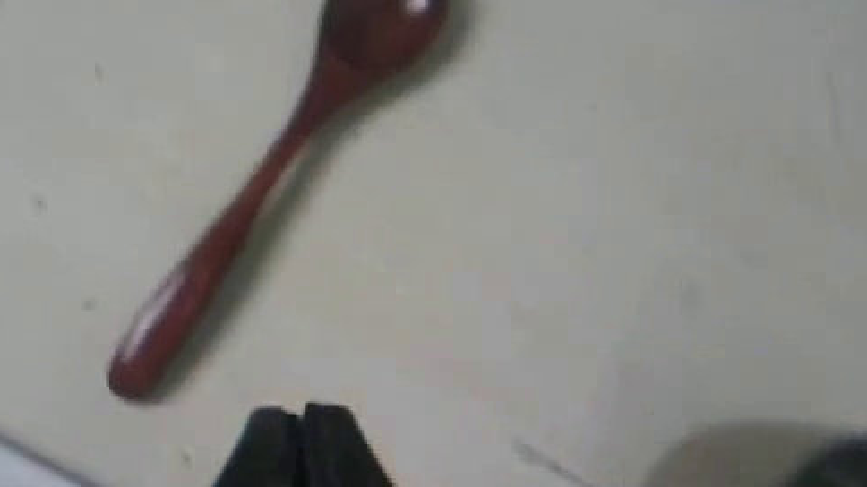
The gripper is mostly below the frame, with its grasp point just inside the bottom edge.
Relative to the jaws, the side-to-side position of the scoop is 0.3 inches left.
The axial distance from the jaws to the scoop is 7.0 inches.
